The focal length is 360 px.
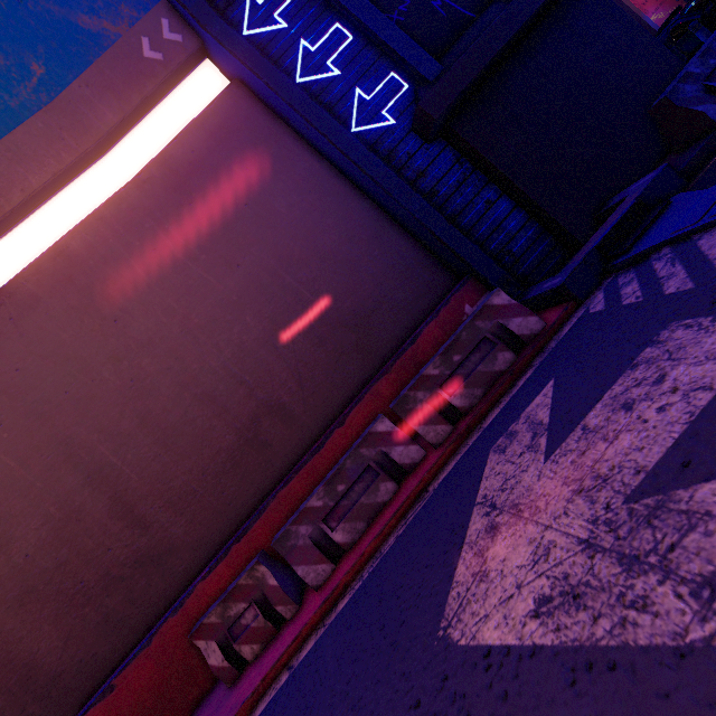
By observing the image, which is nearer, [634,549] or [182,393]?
[634,549]

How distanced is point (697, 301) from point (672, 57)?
22.6ft

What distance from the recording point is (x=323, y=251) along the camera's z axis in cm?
735

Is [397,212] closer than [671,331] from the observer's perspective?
No

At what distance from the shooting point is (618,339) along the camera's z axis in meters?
3.71

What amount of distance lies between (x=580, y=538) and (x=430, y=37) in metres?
8.89

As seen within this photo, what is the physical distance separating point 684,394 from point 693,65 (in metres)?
6.74

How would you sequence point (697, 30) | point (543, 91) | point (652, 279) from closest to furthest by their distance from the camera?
point (652, 279) → point (543, 91) → point (697, 30)

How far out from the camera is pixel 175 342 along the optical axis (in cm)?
692

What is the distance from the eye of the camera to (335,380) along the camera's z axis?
7156 mm

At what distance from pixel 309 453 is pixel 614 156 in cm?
781

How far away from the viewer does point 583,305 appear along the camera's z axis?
201 inches

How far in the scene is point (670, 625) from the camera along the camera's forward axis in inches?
63.1

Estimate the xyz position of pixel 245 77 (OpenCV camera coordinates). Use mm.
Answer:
(-2235, -5571, 7117)

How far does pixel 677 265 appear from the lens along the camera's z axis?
12.5ft

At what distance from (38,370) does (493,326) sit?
26.4ft

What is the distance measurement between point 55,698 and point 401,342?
323 inches

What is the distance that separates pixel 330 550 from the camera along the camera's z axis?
5164mm

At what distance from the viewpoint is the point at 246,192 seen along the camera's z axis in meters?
7.36

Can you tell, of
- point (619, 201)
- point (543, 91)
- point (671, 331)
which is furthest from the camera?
point (543, 91)

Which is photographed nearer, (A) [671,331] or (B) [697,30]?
(A) [671,331]

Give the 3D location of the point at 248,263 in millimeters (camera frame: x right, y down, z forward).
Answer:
(-2214, -1919, 7266)

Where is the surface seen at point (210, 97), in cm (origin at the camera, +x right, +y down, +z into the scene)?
(-321, -567, 781)
